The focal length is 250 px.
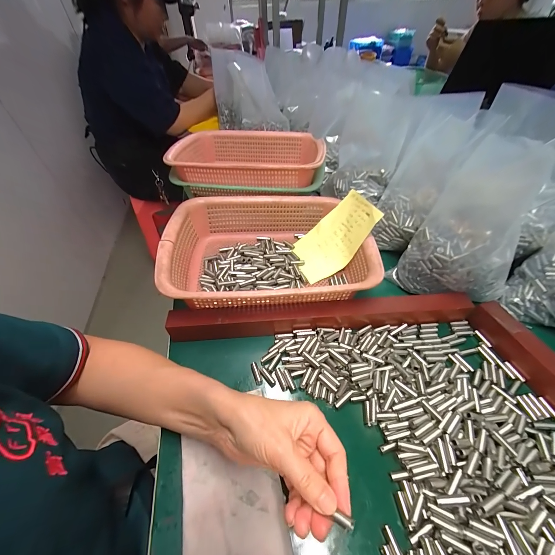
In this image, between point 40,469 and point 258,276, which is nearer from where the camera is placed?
point 40,469

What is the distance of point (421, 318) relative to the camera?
13.64 inches

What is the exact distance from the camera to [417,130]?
0.402 metres

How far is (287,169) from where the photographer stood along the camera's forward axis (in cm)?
42.6

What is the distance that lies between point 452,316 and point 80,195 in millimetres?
1500

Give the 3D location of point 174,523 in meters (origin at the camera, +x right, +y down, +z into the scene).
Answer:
(-0.088, 0.211, 0.215)

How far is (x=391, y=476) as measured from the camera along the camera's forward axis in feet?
0.776

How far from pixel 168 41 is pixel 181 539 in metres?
1.776

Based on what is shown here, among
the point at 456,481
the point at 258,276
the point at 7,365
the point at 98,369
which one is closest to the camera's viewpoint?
the point at 7,365

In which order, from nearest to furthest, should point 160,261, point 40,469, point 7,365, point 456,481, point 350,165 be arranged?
point 40,469
point 7,365
point 456,481
point 160,261
point 350,165

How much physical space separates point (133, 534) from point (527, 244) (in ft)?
1.974

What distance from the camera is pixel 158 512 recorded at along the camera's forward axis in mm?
218

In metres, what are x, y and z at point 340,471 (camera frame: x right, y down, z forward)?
(0.048, 0.148, 0.191)

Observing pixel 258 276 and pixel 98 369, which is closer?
pixel 98 369

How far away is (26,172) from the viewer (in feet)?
3.643

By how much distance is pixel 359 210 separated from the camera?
1.302ft

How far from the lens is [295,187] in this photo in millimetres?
460

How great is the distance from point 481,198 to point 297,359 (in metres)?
0.358

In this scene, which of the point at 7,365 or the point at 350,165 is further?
the point at 350,165

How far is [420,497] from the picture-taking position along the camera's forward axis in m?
0.218

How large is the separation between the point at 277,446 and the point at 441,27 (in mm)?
1385

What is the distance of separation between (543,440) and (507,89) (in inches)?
18.90

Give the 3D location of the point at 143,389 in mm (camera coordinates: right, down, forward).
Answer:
(-132, 110, 247)
